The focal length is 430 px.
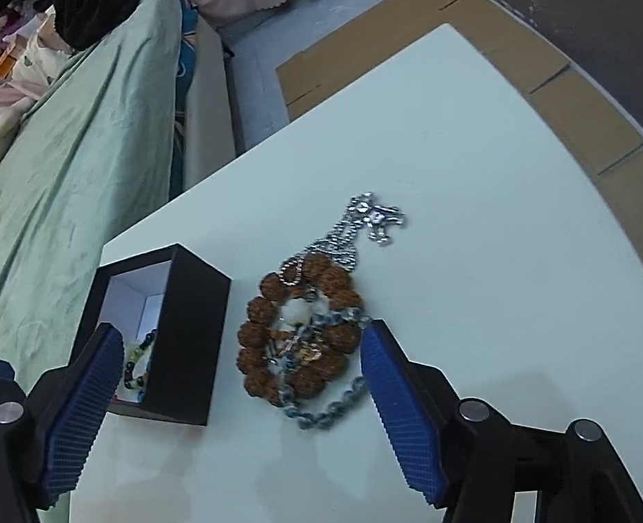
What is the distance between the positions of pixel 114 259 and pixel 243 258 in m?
0.20

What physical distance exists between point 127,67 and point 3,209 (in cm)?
56.6

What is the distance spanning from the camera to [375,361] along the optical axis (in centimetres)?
11.5

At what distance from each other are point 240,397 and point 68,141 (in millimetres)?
835

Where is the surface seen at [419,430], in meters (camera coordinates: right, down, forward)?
(0.022, 0.036, 0.085)

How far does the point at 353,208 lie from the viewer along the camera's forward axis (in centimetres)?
28.8

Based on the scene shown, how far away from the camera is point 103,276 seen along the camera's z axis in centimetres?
32.8

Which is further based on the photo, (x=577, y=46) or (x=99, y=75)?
(x=99, y=75)

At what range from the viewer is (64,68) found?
129.2 cm

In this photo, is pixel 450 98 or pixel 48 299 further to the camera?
pixel 48 299

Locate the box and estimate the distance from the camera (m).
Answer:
(188,330), 0.274 m

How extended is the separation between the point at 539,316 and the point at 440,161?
4.88 inches

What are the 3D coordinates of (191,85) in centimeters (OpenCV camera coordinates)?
(-33.2, -46.6, 101.2)

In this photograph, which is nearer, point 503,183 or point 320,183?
point 503,183

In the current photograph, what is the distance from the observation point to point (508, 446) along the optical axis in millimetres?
74

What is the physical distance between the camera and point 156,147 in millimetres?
705

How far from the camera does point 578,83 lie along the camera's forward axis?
2.324 feet

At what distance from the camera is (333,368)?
0.776 ft
